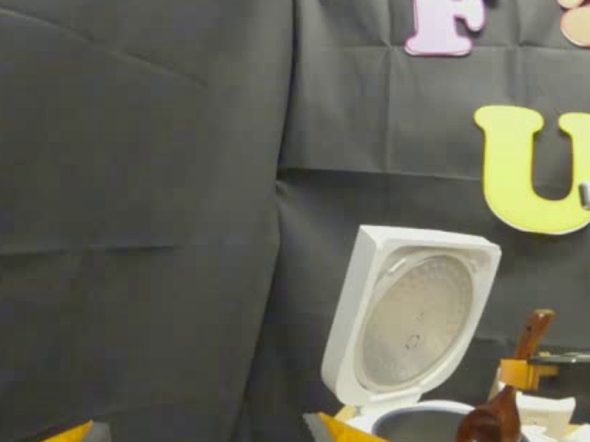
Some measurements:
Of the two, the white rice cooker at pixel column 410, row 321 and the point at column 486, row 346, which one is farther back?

The point at column 486, row 346.

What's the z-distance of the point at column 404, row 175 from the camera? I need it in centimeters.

118.9 centimeters.

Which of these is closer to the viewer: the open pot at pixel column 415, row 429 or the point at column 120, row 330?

The open pot at pixel column 415, row 429.

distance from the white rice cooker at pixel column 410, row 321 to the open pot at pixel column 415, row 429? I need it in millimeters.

200 millimeters.

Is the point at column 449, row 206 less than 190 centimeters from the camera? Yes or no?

Yes.

